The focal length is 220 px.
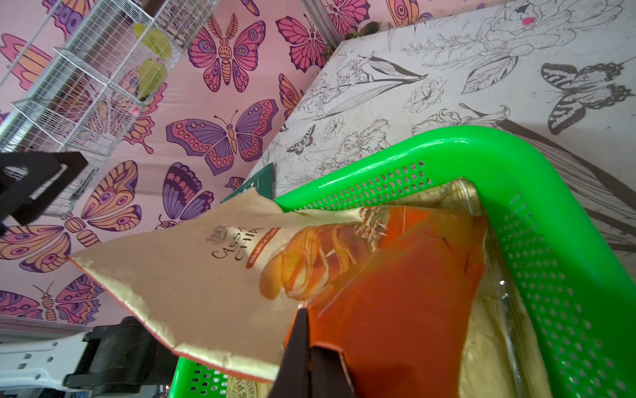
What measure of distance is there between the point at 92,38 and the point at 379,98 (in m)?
0.542

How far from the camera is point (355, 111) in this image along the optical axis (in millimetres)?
444

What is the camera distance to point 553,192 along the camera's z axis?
5.10 inches

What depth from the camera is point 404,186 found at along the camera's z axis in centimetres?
22.9

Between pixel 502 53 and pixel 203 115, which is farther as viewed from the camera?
pixel 203 115

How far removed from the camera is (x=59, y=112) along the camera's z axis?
0.420 m

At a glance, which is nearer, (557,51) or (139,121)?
(557,51)

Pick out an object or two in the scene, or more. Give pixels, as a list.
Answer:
- cream-and-orange bag [206, 275]

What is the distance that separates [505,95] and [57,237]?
857 mm

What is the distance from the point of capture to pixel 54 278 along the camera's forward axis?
0.515 m

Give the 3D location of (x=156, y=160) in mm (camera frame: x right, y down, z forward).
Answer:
(-382, -80, 546)

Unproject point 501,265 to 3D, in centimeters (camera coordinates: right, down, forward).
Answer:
(14.5, 5.1, 17.2)

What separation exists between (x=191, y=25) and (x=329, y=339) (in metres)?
0.496

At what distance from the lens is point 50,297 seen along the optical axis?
1.710 feet

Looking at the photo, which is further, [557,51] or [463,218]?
[557,51]

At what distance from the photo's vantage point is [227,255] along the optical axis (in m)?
0.204

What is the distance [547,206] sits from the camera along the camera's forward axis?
129 mm

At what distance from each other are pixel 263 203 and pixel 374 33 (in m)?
0.531
